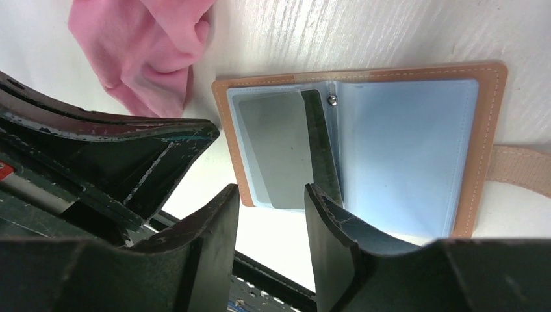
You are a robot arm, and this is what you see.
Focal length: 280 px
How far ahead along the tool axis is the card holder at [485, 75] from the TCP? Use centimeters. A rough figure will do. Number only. 3
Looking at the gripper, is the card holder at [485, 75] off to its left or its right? right
